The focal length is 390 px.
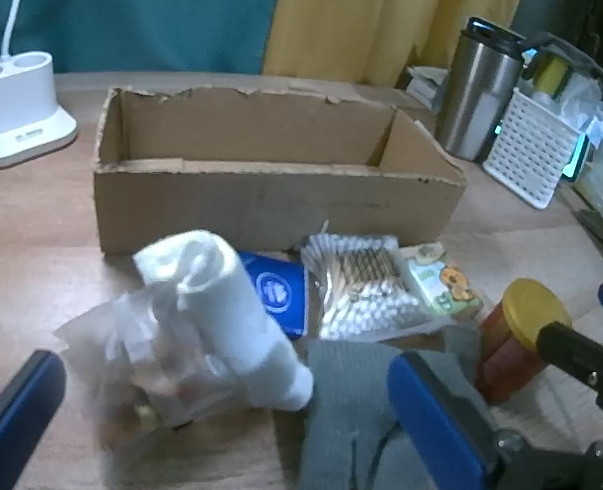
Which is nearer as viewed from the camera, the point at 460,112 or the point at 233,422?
the point at 233,422

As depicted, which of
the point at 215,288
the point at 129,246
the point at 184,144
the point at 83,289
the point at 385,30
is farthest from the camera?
the point at 385,30

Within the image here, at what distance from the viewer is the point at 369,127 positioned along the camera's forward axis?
34.9 centimetres

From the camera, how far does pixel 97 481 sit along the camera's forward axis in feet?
0.433

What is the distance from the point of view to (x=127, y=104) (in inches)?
10.48

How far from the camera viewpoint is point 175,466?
0.491 feet

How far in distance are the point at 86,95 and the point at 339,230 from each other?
1.109 feet

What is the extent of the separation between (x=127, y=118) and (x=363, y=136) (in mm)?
208

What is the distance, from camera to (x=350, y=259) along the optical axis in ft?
0.789

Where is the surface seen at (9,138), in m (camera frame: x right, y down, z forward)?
(-0.255, -0.098, 0.267)

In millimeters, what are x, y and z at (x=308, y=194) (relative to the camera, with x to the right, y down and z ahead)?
(4, -29, 231)

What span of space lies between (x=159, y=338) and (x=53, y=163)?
0.741 feet

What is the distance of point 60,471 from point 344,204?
21.6 cm

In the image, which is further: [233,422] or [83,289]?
[83,289]

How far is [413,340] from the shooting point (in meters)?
0.216

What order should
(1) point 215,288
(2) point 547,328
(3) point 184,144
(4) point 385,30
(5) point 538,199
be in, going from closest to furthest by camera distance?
(1) point 215,288
(2) point 547,328
(3) point 184,144
(5) point 538,199
(4) point 385,30

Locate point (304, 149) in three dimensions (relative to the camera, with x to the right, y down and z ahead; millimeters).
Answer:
(4, -85, 343)

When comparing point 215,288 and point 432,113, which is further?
point 432,113

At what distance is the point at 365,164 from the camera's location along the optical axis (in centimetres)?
37.5

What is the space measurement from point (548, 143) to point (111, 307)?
18.03 inches

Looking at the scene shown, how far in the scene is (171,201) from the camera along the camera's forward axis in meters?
0.207

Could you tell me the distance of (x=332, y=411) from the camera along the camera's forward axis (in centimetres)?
16.5

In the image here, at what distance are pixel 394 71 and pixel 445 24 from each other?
136 millimetres
